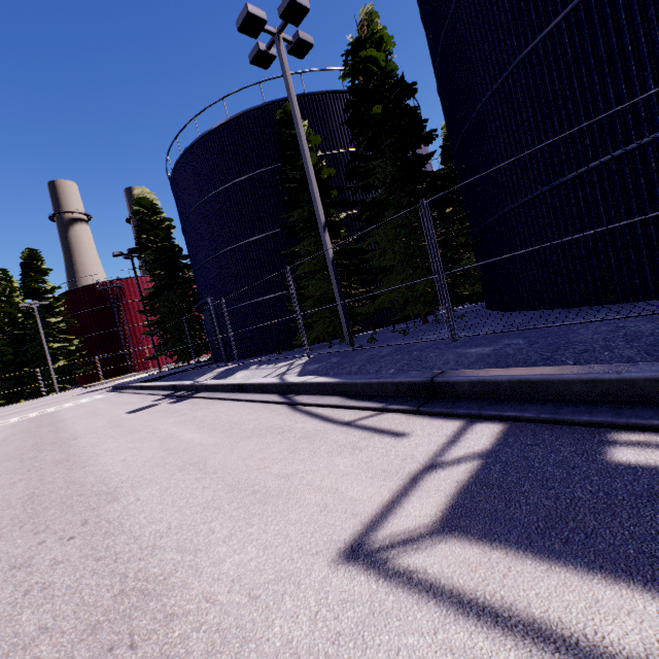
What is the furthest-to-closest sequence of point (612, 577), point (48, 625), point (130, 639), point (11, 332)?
point (11, 332) → point (48, 625) → point (130, 639) → point (612, 577)

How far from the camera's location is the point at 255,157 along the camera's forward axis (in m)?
16.6

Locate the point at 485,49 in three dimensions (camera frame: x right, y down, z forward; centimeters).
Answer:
(415, -743, 876)

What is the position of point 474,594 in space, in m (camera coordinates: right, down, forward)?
(0.60, 1.10, 1.36)

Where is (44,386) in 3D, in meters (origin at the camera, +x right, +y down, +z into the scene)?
(-31.38, 6.30, 36.31)

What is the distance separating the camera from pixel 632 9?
5832 mm

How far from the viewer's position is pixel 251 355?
18.2m

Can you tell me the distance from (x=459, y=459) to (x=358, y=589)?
1.27m

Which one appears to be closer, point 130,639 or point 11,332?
point 130,639

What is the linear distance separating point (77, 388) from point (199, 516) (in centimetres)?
4429

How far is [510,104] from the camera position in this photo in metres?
8.38

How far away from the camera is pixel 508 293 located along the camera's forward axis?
1039cm

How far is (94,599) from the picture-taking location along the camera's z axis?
6.17 feet

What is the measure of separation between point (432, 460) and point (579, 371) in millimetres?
1579

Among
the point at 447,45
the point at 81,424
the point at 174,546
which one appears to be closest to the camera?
the point at 174,546

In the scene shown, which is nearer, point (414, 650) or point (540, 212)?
point (414, 650)

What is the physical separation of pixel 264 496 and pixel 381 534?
1.12 meters

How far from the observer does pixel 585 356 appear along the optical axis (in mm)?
4238

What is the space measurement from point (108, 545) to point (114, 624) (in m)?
0.95

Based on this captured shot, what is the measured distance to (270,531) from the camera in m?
2.13

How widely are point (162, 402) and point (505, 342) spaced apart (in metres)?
9.08

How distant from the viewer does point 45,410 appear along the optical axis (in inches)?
685

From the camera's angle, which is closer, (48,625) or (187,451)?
(48,625)
